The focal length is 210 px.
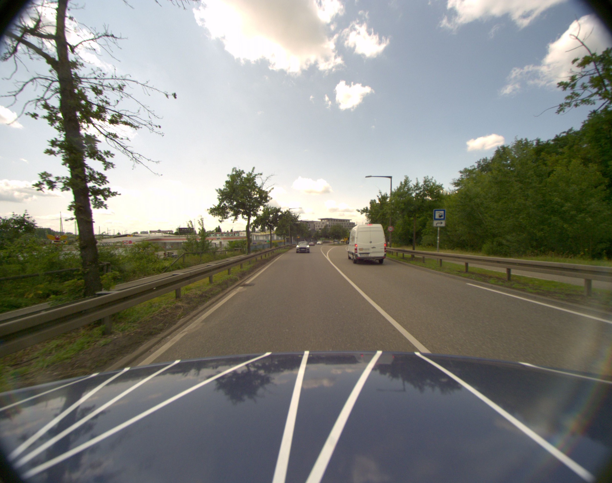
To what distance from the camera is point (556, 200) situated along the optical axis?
1084 centimetres

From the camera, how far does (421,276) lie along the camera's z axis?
9.71 m

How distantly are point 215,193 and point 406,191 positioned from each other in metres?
13.9

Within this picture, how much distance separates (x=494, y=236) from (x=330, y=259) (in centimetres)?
1278

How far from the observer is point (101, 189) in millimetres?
3903

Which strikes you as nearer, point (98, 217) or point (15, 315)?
point (98, 217)

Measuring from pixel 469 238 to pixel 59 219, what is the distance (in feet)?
82.8

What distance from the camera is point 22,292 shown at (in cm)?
552

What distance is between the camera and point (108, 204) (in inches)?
162

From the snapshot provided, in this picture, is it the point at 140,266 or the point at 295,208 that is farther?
the point at 295,208

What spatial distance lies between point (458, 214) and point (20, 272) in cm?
2491

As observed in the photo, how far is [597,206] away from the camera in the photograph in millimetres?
10438

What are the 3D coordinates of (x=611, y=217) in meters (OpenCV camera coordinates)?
(14.75, -1.28, 10.40)

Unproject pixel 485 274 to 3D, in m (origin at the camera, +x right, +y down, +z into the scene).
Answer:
(7.71, 1.30, 9.29)

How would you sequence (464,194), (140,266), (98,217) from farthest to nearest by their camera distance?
(464,194) > (140,266) > (98,217)

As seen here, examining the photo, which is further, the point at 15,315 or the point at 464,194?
the point at 464,194

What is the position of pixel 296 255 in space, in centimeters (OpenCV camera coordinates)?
(-121, 131, 2530)

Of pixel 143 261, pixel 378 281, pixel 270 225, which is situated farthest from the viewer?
pixel 270 225

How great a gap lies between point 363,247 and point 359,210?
1853 cm

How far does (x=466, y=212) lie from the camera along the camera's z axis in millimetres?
17754

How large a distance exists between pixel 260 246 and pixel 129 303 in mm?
32114

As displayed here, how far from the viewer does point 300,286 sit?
314 inches

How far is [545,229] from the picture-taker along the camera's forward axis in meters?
11.8
